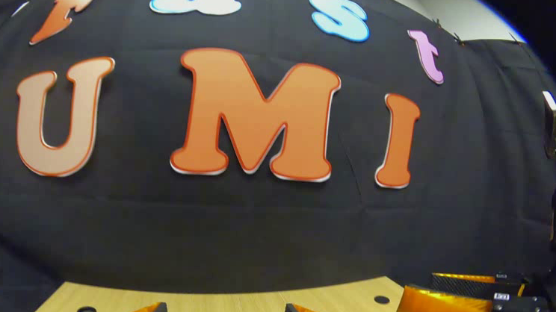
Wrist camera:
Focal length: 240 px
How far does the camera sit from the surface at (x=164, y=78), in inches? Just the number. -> 17.1
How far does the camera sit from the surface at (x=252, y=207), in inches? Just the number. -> 20.6
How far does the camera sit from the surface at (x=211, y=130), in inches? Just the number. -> 18.8
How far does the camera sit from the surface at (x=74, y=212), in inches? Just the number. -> 14.8
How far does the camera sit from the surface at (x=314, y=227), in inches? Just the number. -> 22.8
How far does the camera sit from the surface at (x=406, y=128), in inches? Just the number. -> 25.5
